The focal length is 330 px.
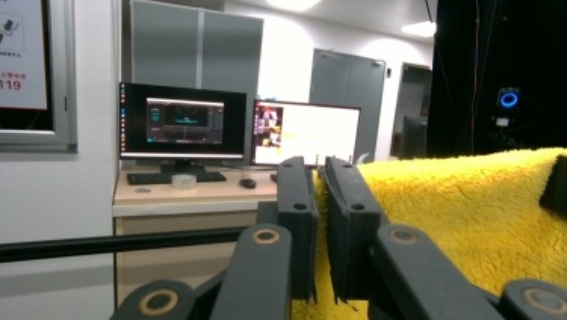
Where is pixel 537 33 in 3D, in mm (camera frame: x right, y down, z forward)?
(975, -485, 1264)

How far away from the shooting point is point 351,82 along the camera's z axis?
16.954 ft

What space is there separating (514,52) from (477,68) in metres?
0.171

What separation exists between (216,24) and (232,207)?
1046 millimetres

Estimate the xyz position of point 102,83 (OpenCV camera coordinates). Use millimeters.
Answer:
(-604, -254, 1081)

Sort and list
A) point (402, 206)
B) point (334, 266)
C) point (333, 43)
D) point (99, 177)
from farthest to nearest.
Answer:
point (333, 43) > point (99, 177) > point (402, 206) > point (334, 266)

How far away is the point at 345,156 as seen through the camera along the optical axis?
75.18 inches

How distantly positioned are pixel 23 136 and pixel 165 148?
0.635 metres

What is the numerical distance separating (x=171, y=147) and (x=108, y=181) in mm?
491

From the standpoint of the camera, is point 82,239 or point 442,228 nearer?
point 442,228

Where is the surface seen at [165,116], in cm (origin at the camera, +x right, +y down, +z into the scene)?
(-56.6, -20.7, 156.5)

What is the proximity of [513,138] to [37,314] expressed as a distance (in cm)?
193.3

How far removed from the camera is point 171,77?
5.739 feet

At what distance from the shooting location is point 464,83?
1362 mm

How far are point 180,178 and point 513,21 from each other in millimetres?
1505

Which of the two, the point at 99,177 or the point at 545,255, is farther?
the point at 99,177

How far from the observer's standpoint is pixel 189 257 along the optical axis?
134.7 centimetres

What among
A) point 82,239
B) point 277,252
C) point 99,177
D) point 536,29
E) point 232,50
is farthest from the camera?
point 232,50

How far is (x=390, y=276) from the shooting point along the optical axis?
61 millimetres

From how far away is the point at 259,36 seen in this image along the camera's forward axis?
1.879 m

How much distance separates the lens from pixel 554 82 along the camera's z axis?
1.228m

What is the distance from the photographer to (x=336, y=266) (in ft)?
0.273

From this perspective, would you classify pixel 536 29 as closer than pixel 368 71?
Yes
